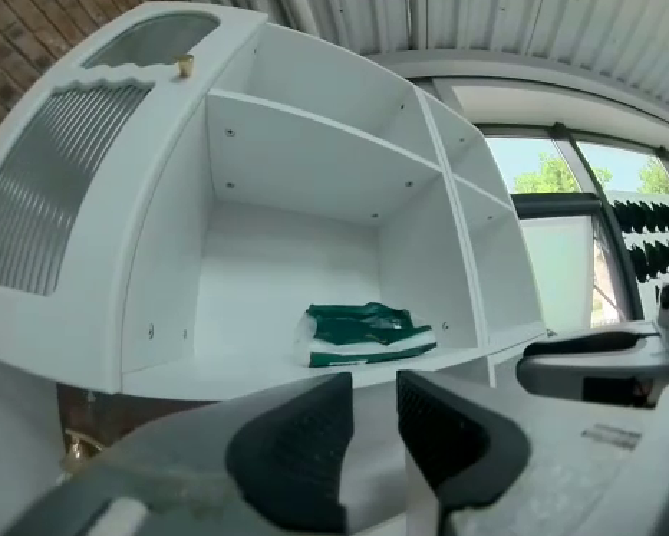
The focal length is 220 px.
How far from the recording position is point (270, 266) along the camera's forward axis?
16.41 inches

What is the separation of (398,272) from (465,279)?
0.17 m

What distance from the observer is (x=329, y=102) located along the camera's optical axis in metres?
0.48

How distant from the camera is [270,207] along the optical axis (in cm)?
44.8

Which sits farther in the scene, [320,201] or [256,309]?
[320,201]

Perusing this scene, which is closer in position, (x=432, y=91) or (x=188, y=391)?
(x=188, y=391)

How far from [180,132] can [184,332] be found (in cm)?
25.8

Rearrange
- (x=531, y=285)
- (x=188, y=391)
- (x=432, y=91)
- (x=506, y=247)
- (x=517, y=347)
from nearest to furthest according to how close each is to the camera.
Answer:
1. (x=188, y=391)
2. (x=517, y=347)
3. (x=531, y=285)
4. (x=506, y=247)
5. (x=432, y=91)

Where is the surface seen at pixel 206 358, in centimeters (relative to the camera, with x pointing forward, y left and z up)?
(33.1, 21.7, -15.0)

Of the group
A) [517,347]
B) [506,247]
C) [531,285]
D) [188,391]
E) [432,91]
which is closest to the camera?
[188,391]

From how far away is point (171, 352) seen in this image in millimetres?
231

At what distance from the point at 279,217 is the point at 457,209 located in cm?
34.7

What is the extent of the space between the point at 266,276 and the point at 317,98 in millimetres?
459

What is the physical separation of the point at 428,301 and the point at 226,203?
432mm

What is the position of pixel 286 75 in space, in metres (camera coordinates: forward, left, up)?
(0.411, 0.128, 0.451)

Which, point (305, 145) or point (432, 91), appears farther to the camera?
point (432, 91)

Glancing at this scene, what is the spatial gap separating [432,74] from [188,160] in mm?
1418

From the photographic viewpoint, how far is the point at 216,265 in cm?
38.1

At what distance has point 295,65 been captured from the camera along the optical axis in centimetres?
39.0

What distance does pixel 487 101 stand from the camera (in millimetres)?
922

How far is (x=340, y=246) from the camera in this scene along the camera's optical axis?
1.596 feet

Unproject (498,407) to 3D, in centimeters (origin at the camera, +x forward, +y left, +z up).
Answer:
(5.5, -5.5, -5.0)

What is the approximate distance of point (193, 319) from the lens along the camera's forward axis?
329 mm
